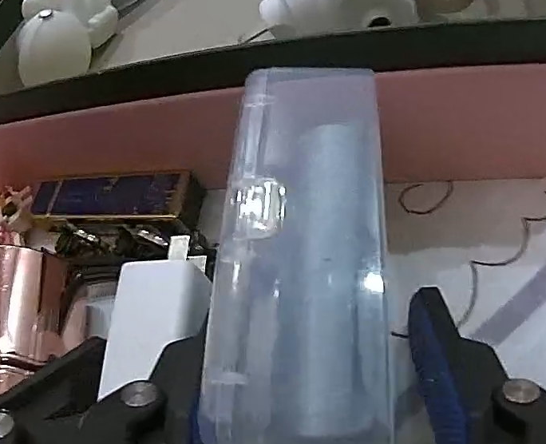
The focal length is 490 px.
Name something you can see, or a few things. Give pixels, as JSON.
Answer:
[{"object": "clear plastic flosser box", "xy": [303, 271]}]

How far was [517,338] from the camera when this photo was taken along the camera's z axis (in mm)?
116

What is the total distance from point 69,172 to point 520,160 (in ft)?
0.559

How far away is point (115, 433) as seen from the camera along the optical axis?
0.232ft

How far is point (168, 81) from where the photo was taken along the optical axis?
14.0 centimetres

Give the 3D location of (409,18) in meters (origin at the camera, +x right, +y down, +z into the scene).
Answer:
(0.045, -0.068, 0.152)

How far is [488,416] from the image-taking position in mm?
72

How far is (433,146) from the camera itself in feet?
0.454

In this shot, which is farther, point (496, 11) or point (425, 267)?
point (496, 11)

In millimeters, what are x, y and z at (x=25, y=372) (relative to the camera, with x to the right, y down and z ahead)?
(-73, 45, 128)

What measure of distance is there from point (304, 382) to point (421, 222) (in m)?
0.083

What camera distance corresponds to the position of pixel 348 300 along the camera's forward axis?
8.5 centimetres

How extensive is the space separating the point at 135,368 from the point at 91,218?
0.285ft

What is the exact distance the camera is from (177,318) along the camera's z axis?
11.6cm

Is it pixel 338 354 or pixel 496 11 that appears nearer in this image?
pixel 338 354

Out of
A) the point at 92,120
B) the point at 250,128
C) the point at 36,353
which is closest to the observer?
the point at 250,128

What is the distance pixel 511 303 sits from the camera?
0.401ft

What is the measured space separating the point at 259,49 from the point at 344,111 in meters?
0.033
